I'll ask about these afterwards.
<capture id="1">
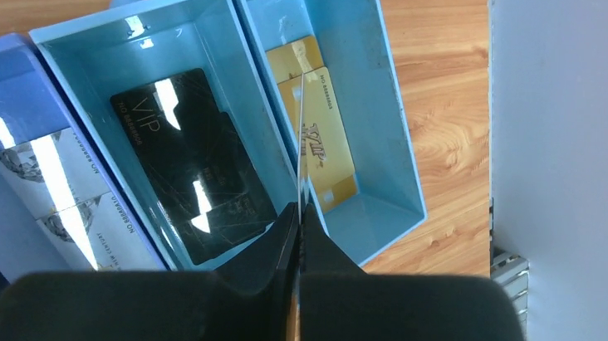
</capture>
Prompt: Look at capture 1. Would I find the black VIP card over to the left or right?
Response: left

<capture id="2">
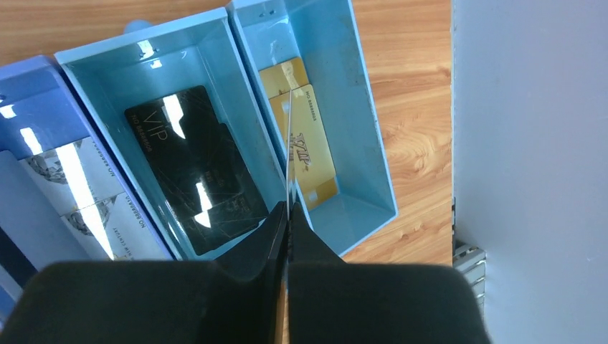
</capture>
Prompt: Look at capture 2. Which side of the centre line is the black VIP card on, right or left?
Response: left

